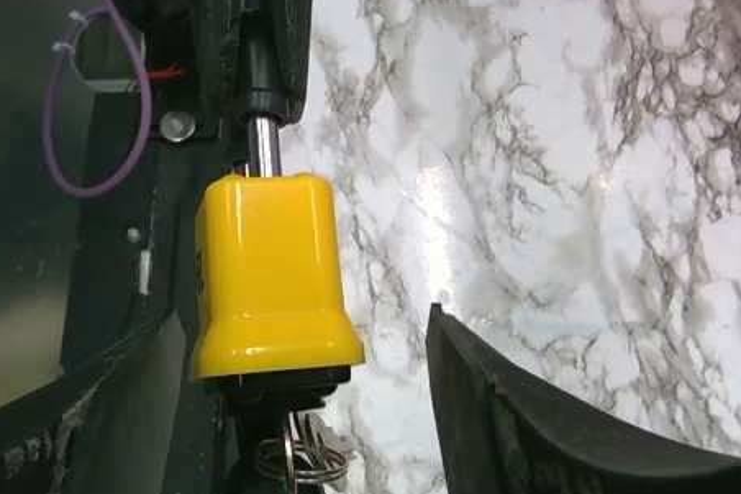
The bright yellow padlock — how long is it in m?
The span of the bright yellow padlock along its longest direction is 0.03 m.
Does the bright yellow padlock have a width larger than 0.06 m?
no
Quick one: depth of the bright yellow padlock in m?
From the viewpoint of this photo, the bright yellow padlock is 0.11 m away.
